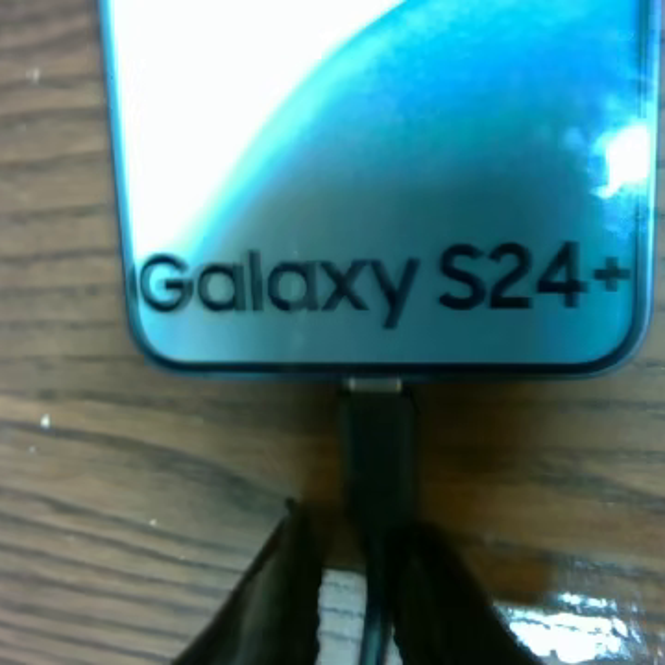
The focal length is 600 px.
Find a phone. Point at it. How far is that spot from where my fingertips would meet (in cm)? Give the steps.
Where the fingertips would meet: pixel (373, 549), depth ≈ 9.5 cm
Phone: pixel (386, 150), depth ≈ 8.2 cm
Forward = object depth − fingertip depth = 8.2 − 9.5 = -1.3 cm
Right of the fingertips ≈ 0.2 cm
Down from the fingertips ≈ -5.9 cm
Total distance = √(forward² + right² + down²) = √((-1.3)² + 0.2² + (-5.9)²) = 6.0 cm
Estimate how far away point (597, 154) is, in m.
0.08
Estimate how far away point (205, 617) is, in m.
0.11
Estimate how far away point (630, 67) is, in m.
0.08
